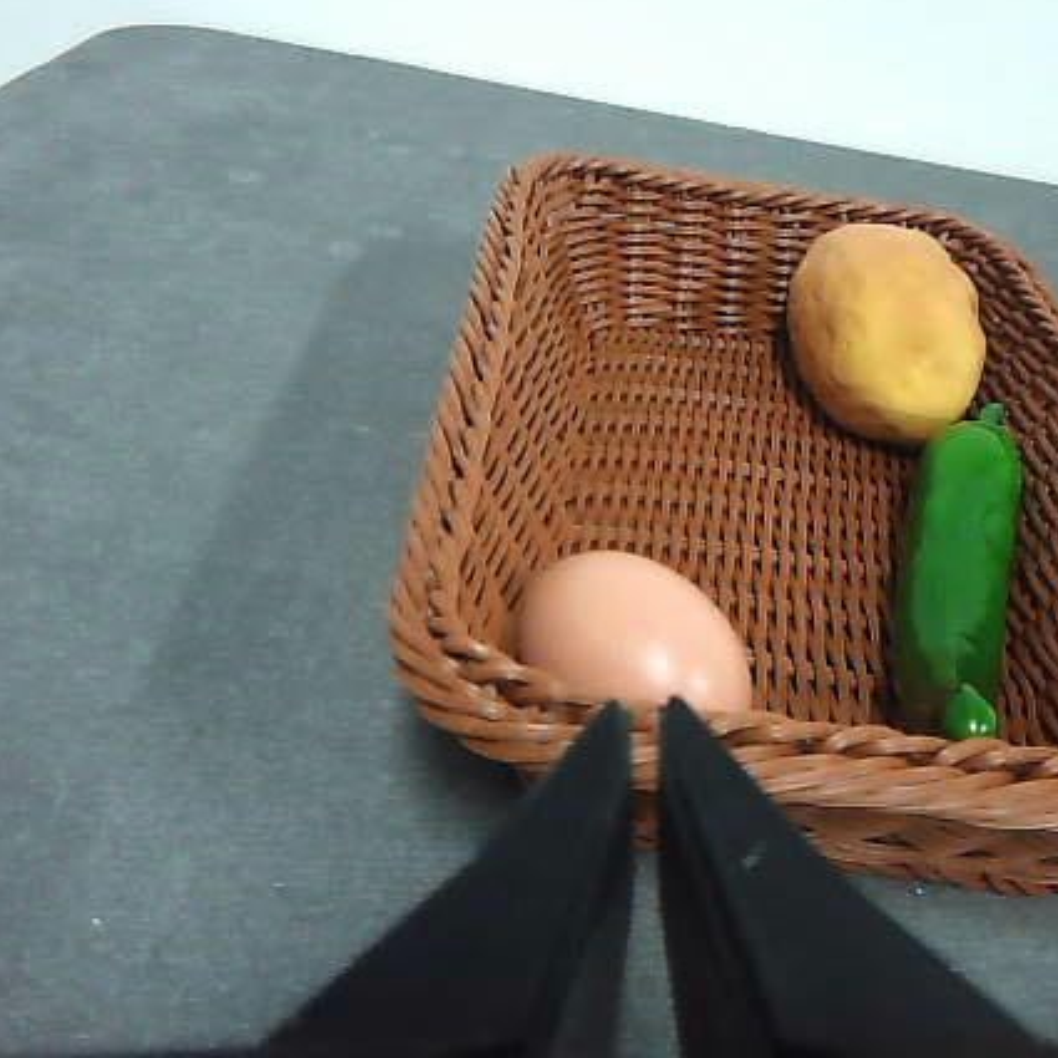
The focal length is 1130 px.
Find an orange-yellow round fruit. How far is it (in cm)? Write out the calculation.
Pixel: (889, 327)
Edge pixels: (790, 336), (984, 336)
Apparent span = 984 - 790 = 194 px
Real span: about 6.6 cm
Distance = focal length * real span / apparent span = 1130 * 6.6 / 194 = 38.4 cm
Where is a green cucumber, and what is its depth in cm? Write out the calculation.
Pixel: (957, 568)
Edge pixels: (901, 563), (1012, 575)
Apparent span = sqrt((1012 - 901)^2 + (575 - 563)^2) = 112 px
Real span: about 2.9 cm
Distance = focal length * real span / apparent span = 1130 * 2.9 / 112 = 29.3 cm
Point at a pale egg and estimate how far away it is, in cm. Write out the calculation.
Pixel: (628, 633)
Edge pixels: (518, 622), (737, 637)
Apparent span = sqrt((737 - 518)^2 + (637 - 622)^2) = 220 px
Real span: about 4.8 cm
Distance = focal length * real span / apparent span = 1130 * 4.8 / 220 = 24.7 cm
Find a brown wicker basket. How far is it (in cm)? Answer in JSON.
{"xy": [581, 362], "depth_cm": 40.3}
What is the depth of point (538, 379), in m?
0.33
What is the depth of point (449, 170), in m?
0.56
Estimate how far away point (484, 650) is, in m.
0.21
